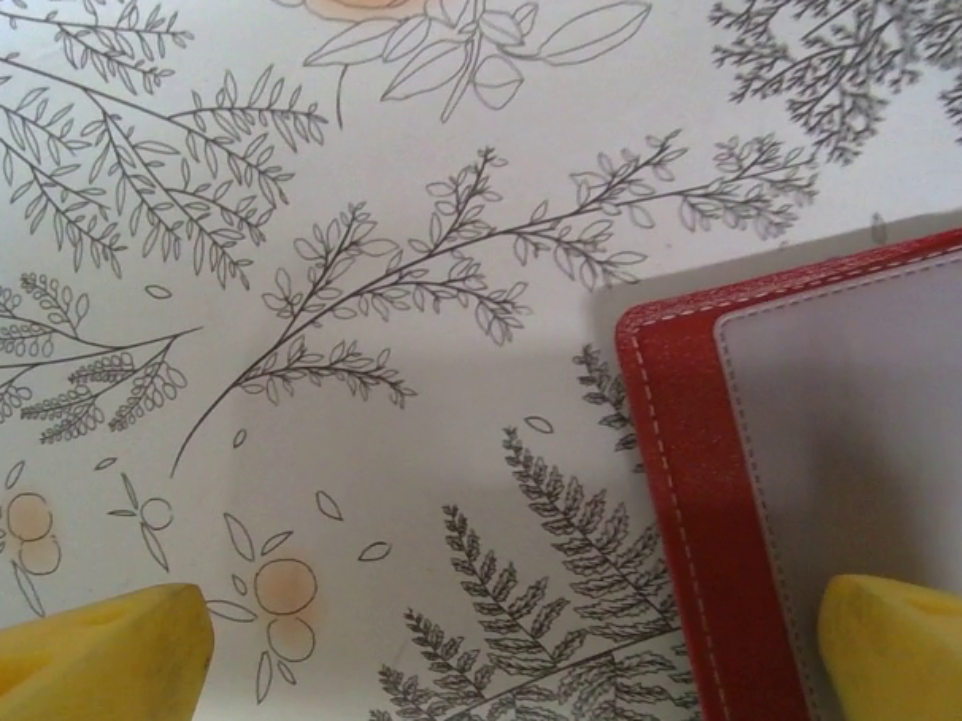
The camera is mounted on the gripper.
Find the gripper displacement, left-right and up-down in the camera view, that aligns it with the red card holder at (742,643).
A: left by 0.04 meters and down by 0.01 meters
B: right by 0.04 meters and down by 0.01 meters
B: right by 0.04 meters and down by 0.01 meters
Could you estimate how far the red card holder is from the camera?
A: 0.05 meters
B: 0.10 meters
B: 0.10 meters
